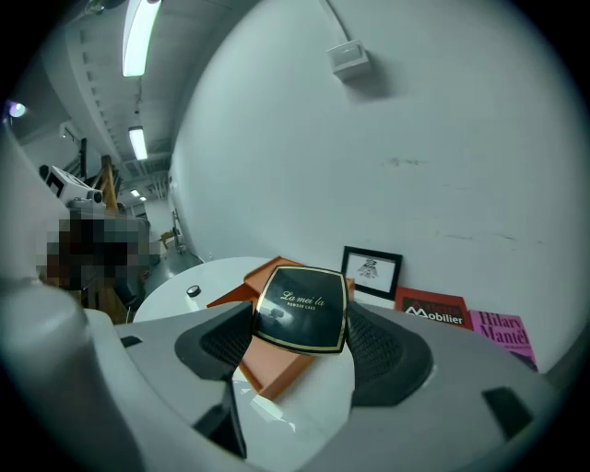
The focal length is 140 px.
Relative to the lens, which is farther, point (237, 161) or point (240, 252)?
point (240, 252)

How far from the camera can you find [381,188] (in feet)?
0.910

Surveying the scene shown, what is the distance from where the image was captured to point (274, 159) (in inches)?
17.81

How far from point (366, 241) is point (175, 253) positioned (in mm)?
4535

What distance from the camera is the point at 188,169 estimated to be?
126.7 centimetres

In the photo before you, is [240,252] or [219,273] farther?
[240,252]

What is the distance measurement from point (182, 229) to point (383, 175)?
384.3 cm

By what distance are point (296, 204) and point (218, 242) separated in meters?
1.017

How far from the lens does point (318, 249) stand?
45.1cm

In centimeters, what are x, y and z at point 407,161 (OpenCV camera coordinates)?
(23.2, -15.4, 22.3)

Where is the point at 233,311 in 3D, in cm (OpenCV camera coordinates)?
(-3.6, 4.4, 7.1)

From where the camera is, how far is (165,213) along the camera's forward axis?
11.936 ft

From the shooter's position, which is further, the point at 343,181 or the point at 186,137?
the point at 186,137

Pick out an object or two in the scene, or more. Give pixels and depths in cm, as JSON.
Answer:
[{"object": "black compact", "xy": [302, 309], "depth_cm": 8.8}, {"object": "box", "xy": [277, 359], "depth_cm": 20.7}]

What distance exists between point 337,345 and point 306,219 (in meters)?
0.395

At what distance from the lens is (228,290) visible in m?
0.419

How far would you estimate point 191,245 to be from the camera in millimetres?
2575

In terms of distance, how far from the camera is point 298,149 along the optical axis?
38.1 cm
